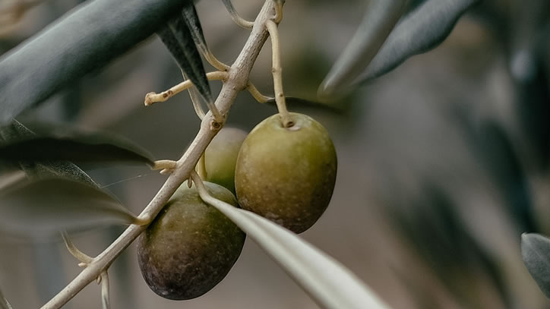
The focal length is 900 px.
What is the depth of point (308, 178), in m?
0.158
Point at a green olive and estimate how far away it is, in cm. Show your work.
Location: (286, 171)
Endpoints: (284, 225), (291, 114)
Size in the image = √((291 - 284)² + (225 - 114)²) = 111 px
Physical size ≈ 2.0 cm
Distance = focal length × physical size / size in the image = 900 × 2.0 / 111 = 16.2 cm
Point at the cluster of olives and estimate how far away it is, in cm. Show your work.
Location: (245, 183)
Endpoints: (145, 279), (323, 130)
Size in the image = √((323 - 145)² + (279 - 130)²) = 232 px
Physical size ≈ 4.1 cm
Distance = focal length × physical size / size in the image = 900 × 4.1 / 232 = 15.9 cm
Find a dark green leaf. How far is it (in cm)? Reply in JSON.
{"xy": [86, 37], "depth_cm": 13.1}
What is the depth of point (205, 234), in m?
0.159
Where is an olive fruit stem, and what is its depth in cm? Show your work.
Location: (277, 74)
Endpoints: (270, 19), (285, 126)
Size in the image = √((285 - 270)² + (126 - 19)²) = 108 px
Physical size ≈ 1.9 cm
Distance = focal length × physical size / size in the image = 900 × 1.9 / 108 = 15.8 cm
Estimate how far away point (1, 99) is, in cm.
12.8
